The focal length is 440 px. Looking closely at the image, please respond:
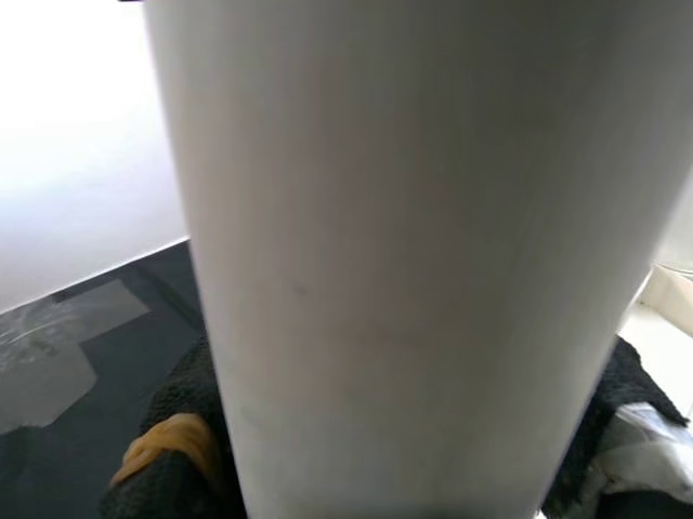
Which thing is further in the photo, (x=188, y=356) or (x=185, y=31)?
(x=188, y=356)

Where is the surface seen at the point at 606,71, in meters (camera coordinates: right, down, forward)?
(0.026, -0.019, 0.044)

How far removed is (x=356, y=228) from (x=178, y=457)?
0.124 feet

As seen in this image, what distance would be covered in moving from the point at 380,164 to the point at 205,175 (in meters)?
0.020

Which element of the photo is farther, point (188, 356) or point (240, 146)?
point (188, 356)

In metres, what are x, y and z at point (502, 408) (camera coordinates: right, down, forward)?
(0.020, 0.019, 0.055)

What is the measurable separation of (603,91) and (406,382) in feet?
0.127

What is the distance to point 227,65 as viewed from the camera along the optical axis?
0.050 m

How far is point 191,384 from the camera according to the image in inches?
2.50

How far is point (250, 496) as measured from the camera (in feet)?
0.207

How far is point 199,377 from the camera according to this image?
6.5 cm

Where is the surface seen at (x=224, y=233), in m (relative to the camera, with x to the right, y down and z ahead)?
(-0.014, -0.003, 0.051)

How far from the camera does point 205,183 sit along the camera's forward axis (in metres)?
0.051

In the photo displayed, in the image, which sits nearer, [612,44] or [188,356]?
[612,44]

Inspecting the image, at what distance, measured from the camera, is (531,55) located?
1.74 inches

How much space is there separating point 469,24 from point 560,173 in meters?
0.018

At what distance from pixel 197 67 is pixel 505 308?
1.82 inches

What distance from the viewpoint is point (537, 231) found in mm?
47

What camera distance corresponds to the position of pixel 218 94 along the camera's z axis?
2.05 inches

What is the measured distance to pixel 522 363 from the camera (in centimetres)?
5.3
